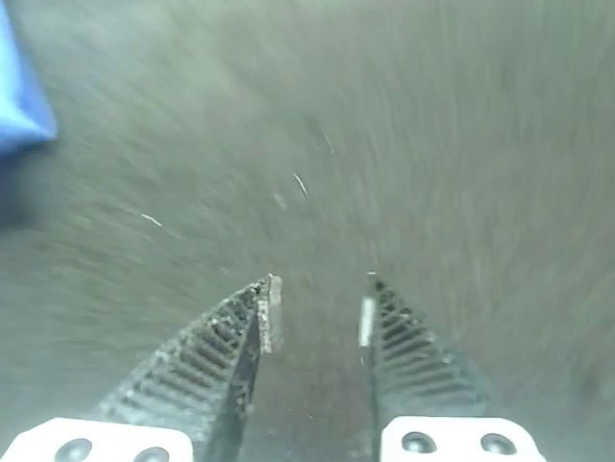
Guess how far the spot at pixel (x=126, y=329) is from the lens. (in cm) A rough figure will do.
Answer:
Close to 16 cm.
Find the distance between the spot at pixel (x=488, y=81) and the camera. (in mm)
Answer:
Somewhere near 159 mm.
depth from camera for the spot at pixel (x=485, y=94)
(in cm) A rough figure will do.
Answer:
16 cm from the camera.
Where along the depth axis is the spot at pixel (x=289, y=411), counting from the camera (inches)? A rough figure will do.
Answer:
Estimated at 7 in.
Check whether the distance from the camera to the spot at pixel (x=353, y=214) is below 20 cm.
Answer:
yes
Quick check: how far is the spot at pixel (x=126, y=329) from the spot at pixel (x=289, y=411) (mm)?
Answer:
About 66 mm, straight-line.
